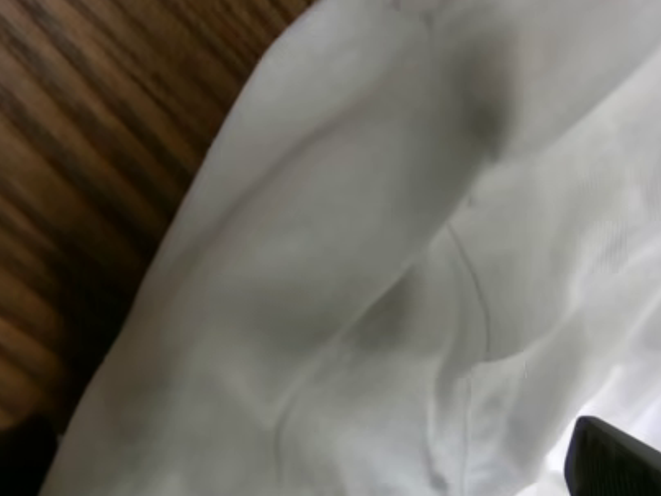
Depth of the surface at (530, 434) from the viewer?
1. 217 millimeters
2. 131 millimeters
2

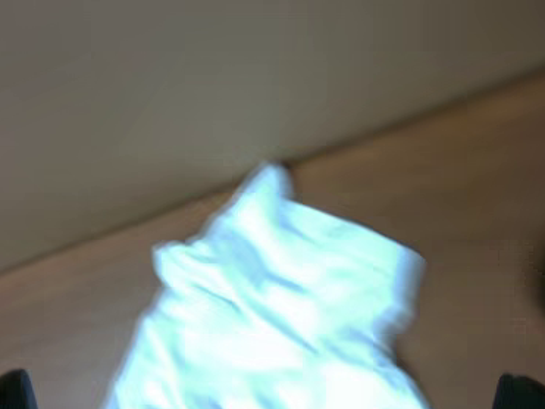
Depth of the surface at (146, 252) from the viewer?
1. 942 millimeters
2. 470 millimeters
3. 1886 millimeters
2

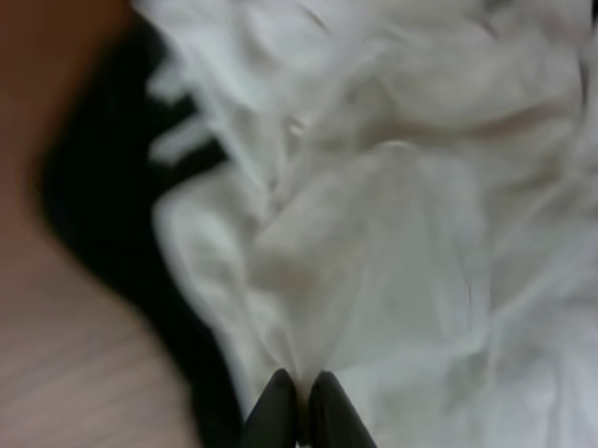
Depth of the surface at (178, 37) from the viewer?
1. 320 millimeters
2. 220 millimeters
2

